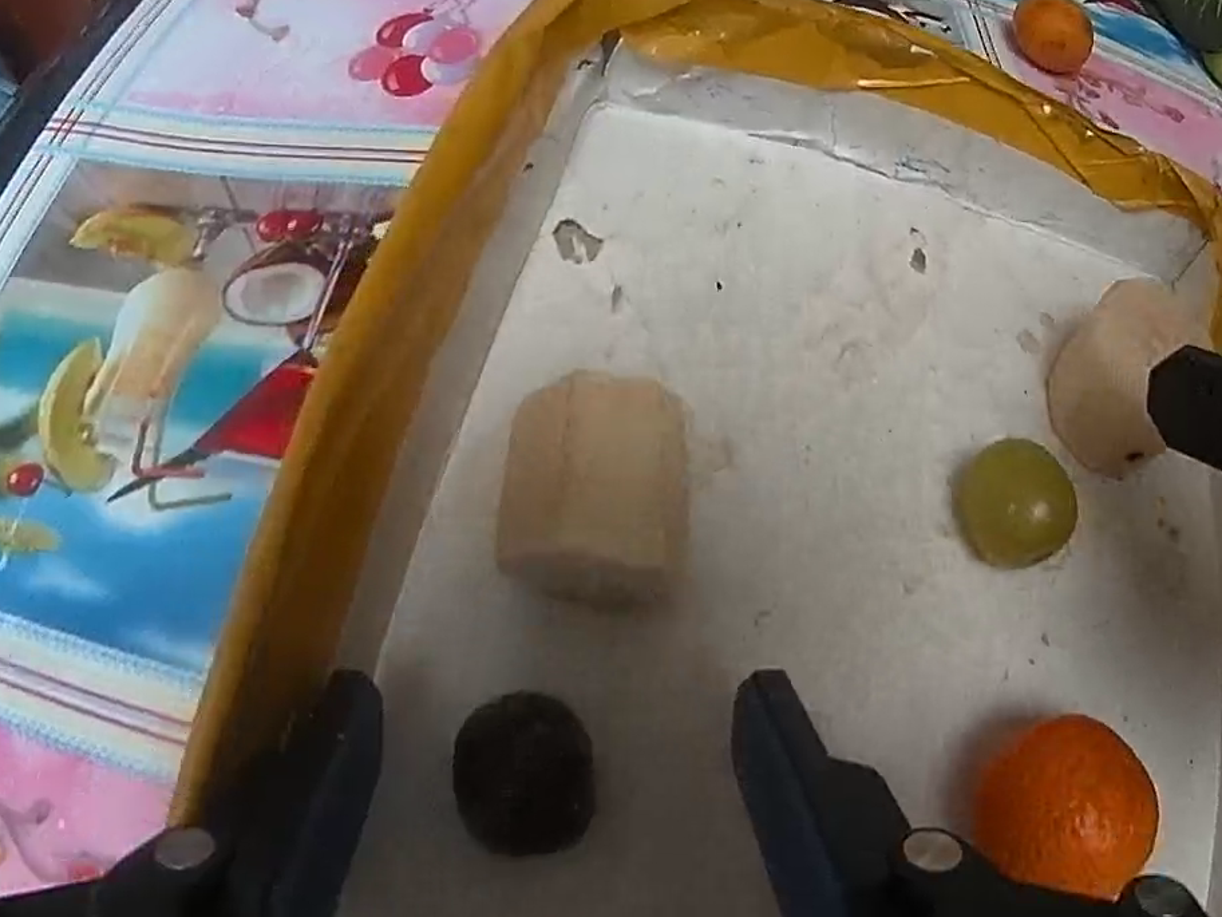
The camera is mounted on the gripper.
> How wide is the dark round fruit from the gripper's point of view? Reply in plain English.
Edge to edge, the dark round fruit spans 2.1 centimeters.
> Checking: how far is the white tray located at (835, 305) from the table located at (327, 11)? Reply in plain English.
The distance separating the white tray and the table is roughly 19.0 centimeters.
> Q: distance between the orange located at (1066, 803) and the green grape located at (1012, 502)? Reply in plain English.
The 3D distance between the orange and the green grape comes to 5.9 centimeters.
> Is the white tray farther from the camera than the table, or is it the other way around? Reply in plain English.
As for the white tray and the table, the farther away is the table.
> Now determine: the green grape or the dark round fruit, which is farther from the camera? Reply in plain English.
Of the green grape and the dark round fruit, the more remote from the camera is the green grape.
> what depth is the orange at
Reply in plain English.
In this image, the depth of the orange is roughly 10.3 centimeters.
